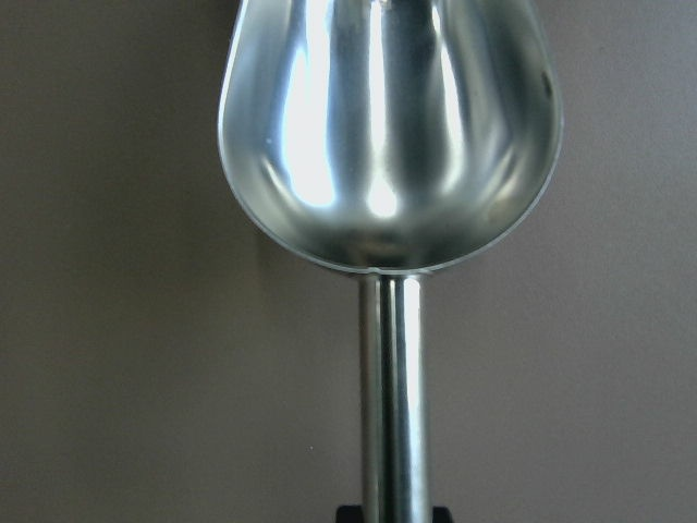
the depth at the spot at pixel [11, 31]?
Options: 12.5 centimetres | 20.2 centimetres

20.2 centimetres

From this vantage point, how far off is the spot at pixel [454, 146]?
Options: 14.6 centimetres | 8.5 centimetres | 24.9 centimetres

14.6 centimetres

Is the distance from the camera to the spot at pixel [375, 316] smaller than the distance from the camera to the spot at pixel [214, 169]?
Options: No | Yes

Yes

